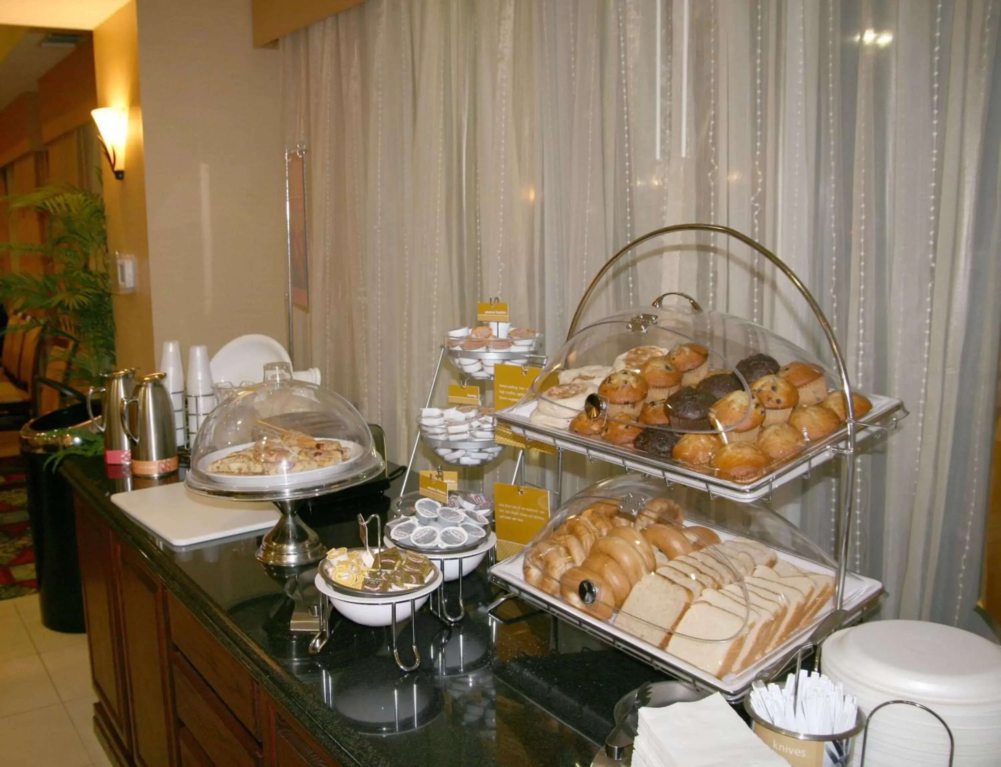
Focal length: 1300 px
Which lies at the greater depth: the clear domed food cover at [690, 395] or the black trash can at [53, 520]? black trash can
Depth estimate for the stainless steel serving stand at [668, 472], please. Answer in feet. 5.7
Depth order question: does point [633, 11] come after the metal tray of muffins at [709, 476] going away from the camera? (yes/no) yes
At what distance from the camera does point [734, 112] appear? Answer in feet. 7.4
